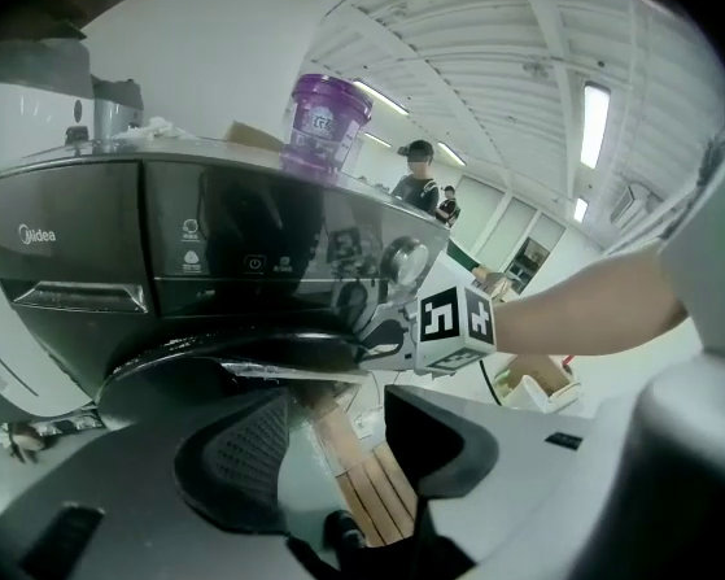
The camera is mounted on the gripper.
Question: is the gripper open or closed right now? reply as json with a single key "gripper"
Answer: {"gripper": "open"}

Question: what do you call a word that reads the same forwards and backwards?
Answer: a palindrome

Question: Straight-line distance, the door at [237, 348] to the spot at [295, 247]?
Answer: 9.9 centimeters

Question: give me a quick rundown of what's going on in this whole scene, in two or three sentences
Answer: a gripper is up close to a dark midea washing machine with a purple bucket sitting on top. someone's bare arm reaches in from the right, next to a white cube with black square markers on it. behind that is a bright white room with ceiling lights and a couple of people in dark clothes.

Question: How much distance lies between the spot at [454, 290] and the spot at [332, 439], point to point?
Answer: Just about 79.5 centimeters.

